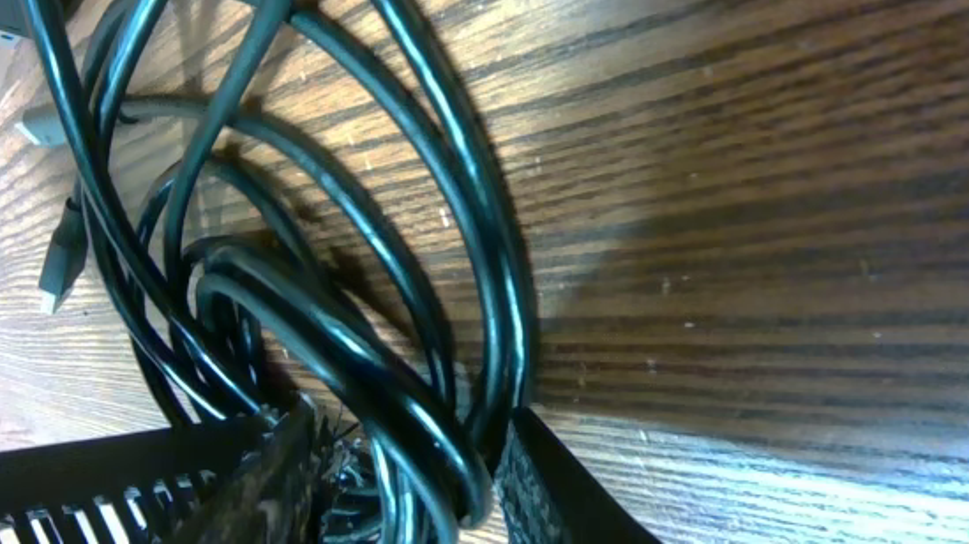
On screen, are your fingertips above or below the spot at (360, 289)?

below

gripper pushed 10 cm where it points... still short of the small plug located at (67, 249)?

no

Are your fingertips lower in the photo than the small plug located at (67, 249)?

yes

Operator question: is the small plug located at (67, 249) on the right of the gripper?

no

